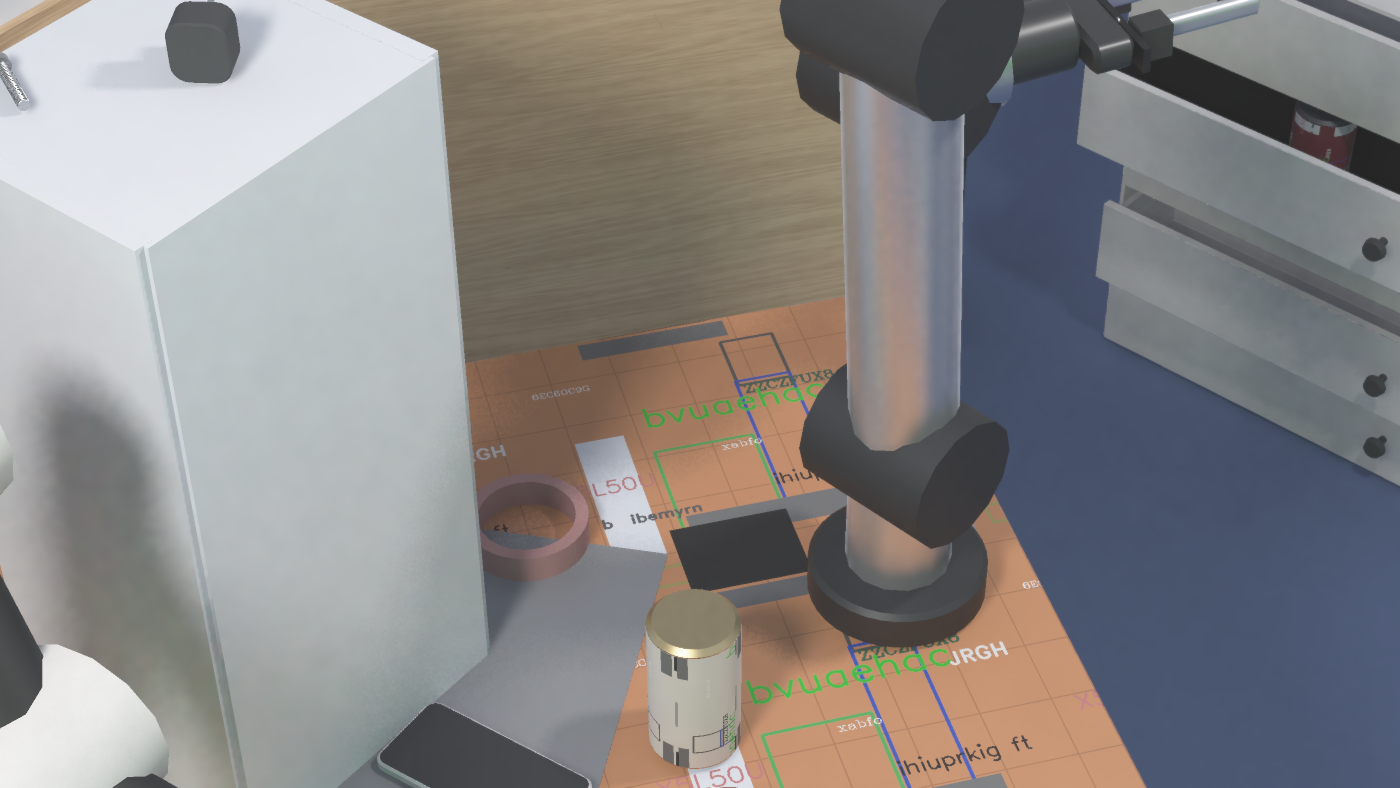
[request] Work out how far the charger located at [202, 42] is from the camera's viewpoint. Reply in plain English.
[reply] Measured from the camera, the charger located at [202, 42] is 1.55 meters away.
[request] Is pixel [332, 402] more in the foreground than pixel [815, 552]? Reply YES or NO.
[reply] YES
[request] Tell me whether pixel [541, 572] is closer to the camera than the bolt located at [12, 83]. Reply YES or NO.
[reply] NO
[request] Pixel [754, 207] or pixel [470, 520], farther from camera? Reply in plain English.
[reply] Depth comparison of pixel [754, 207] and pixel [470, 520]: the farther is pixel [754, 207].
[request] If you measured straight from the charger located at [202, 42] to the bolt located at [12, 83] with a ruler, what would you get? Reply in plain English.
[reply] The 3D distance between the charger located at [202, 42] and the bolt located at [12, 83] comes to 0.12 meters.
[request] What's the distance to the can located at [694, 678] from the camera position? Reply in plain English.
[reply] In this image, the depth of the can located at [694, 678] is roughly 1.78 meters.
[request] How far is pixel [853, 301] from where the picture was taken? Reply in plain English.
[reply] From where the picture was taken, pixel [853, 301] is about 1.77 meters away.
